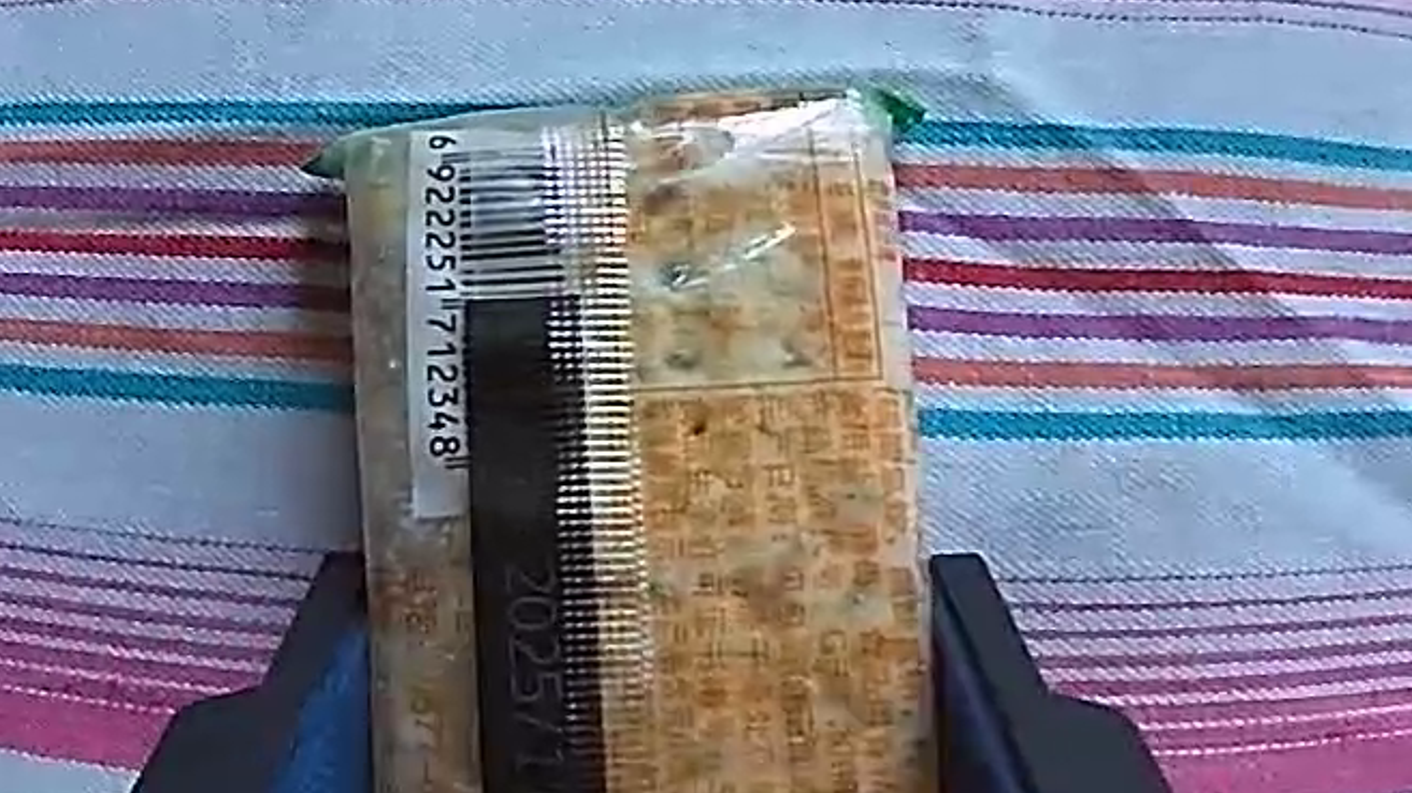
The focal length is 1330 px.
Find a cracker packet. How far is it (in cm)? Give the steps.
Location: (635, 398)
Opposite edges: (376, 693), (927, 639)
Size in pixels = √((927 − 376)² + (693 − 639)²) = 554 px
Actual size ≈ 4.6 cm
Depth = focal length × actual size ÷ size in pixels = 1330 × 4.6 ÷ 554 = 11.0 cm
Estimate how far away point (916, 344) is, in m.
0.130
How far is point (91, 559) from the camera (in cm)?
12.5
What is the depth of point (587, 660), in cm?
10.4
